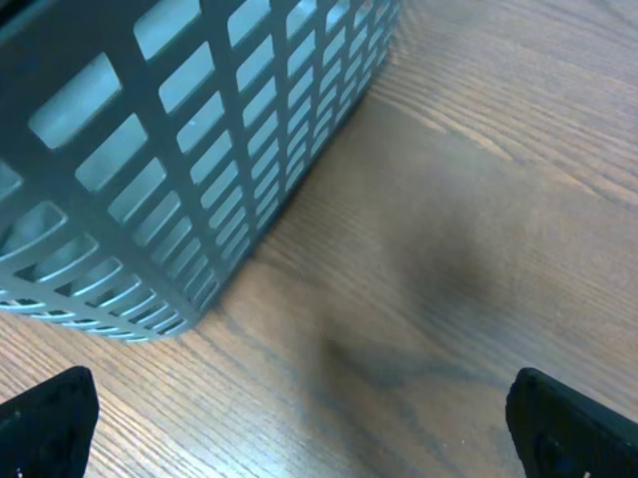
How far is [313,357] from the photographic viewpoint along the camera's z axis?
304 millimetres

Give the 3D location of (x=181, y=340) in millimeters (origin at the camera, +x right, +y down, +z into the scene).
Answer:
(-100, 74, 309)

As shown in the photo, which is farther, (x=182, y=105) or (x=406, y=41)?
(x=406, y=41)

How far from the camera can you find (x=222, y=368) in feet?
0.987

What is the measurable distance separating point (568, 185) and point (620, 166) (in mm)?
51

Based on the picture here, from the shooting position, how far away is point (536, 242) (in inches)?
13.50

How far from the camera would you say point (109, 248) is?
0.153 m

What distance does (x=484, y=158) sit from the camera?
0.378 m

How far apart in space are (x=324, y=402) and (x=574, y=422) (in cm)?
23.6

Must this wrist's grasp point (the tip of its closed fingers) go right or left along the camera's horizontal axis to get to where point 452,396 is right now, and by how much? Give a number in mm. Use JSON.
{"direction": "right", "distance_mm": 95}

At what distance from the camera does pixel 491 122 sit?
1.297 ft

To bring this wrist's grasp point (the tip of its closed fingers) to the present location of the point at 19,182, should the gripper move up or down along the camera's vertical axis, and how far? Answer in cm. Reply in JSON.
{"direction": "up", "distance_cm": 4.8}

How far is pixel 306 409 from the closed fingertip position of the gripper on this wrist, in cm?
21.1

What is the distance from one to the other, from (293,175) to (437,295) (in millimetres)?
138

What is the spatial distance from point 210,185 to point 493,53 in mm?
364

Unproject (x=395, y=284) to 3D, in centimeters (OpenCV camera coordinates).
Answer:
(5.7, 3.4, 32.8)

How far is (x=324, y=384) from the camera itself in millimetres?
296

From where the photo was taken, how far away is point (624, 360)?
0.999ft

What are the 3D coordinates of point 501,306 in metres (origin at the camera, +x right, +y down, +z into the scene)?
(0.133, 0.049, 0.321)

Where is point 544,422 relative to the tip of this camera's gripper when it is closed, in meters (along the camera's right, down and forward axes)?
(0.047, 0.000, -0.013)

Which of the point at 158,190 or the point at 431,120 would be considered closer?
the point at 158,190

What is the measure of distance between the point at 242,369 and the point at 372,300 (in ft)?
0.349

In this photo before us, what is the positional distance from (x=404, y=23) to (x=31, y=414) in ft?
1.579

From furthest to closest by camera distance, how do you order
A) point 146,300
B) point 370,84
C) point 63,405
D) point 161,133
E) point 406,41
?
point 406,41 → point 370,84 → point 146,300 → point 161,133 → point 63,405

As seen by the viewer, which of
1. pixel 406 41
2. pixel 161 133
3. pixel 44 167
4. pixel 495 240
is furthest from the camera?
pixel 406 41

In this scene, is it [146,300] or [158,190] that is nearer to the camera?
[158,190]

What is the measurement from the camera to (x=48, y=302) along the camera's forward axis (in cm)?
15.9
